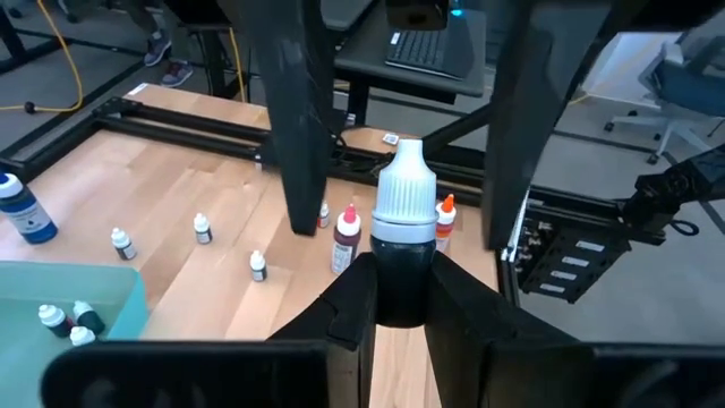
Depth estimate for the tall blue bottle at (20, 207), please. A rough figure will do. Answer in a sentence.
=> The camera is separated from the tall blue bottle at (20, 207) by 44 cm.
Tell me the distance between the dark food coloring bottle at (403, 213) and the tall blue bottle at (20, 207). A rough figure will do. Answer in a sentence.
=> Measured point to point, the dark food coloring bottle at (403, 213) and the tall blue bottle at (20, 207) are 54 cm apart.
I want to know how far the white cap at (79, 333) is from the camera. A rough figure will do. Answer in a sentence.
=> The depth of the white cap at (79, 333) is 37 cm.
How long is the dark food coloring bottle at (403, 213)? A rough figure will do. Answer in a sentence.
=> In the real world, the longest dimension of the dark food coloring bottle at (403, 213) is about 5 cm.
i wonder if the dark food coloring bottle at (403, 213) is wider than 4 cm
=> no
